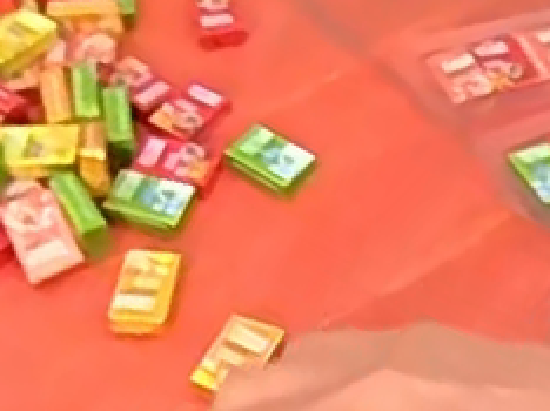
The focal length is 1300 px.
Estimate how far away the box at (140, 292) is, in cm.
39.0
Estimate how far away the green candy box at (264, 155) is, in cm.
43.1
